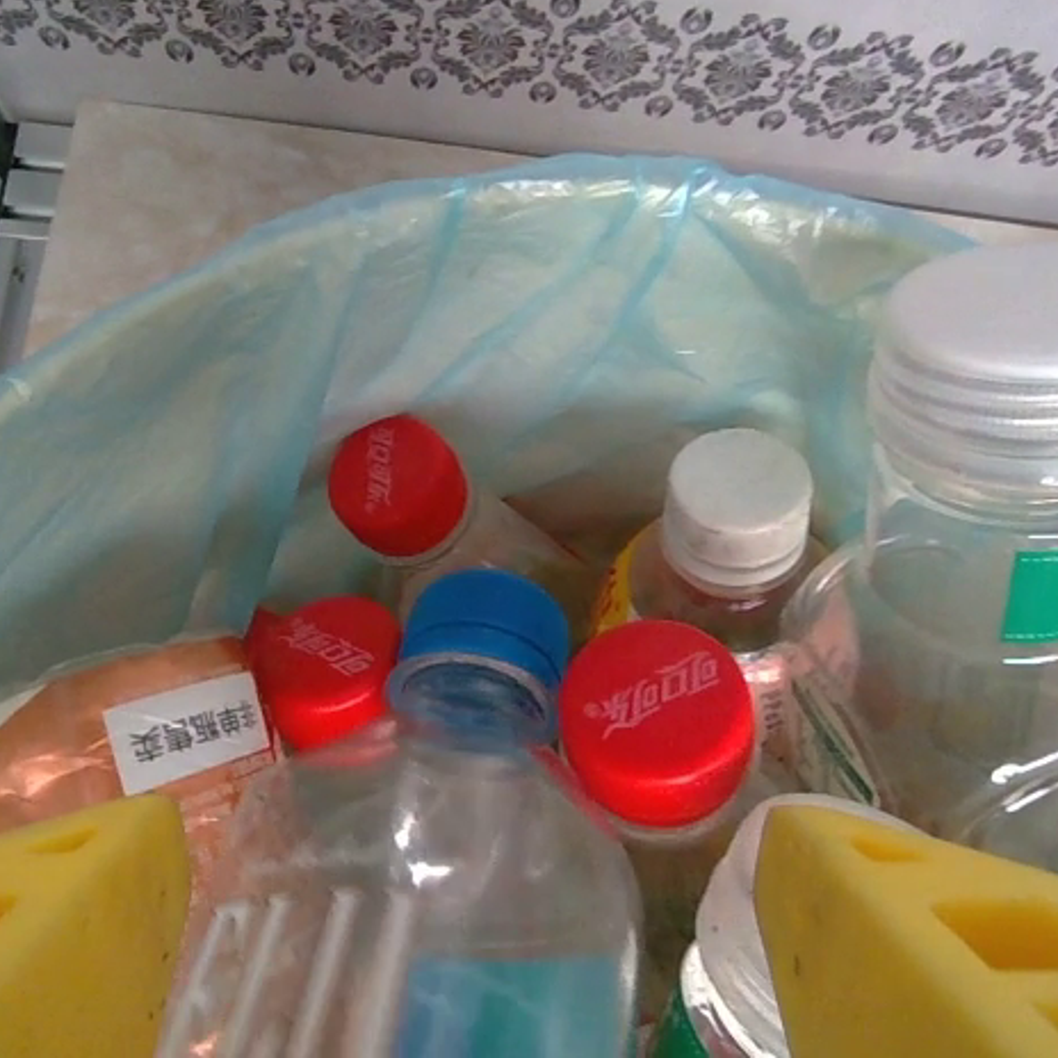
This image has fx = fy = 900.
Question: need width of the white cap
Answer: 1.2 inches.

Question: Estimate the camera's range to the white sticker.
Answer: 5.5 inches.

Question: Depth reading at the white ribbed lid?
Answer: 4.6 inches.

